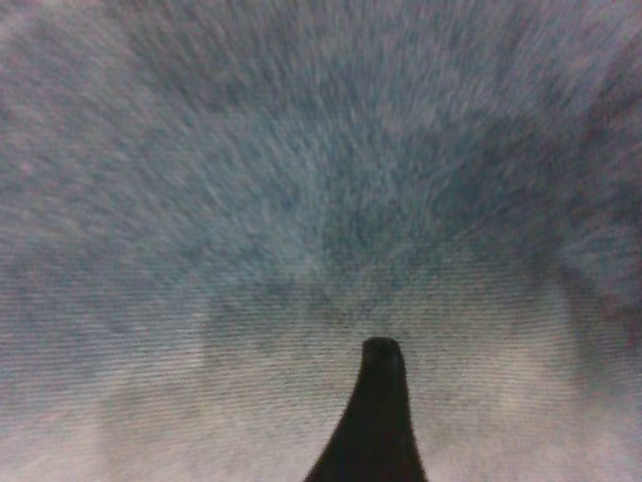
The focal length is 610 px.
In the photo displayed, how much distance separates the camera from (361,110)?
126 mm

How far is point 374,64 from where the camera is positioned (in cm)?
12.4

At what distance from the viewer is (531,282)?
14.0 cm

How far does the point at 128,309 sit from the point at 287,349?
3.5 centimetres

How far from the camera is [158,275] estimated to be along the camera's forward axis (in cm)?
12.9

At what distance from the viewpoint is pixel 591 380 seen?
0.476 ft

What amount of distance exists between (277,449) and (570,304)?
0.074 m

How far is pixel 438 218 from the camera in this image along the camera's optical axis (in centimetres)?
13.4

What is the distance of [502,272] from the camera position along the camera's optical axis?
139mm

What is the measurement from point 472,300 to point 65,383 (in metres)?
0.089

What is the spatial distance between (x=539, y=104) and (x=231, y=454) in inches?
3.96

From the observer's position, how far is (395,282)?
0.136 metres

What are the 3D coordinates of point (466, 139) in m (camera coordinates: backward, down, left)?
(-0.130, -0.023, -0.029)

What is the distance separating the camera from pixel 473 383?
0.142 metres

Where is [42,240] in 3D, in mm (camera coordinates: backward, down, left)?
(-124, -2, 57)

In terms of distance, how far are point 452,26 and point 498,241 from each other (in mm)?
47

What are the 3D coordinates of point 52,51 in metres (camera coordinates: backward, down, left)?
(-0.117, -0.037, 0.052)
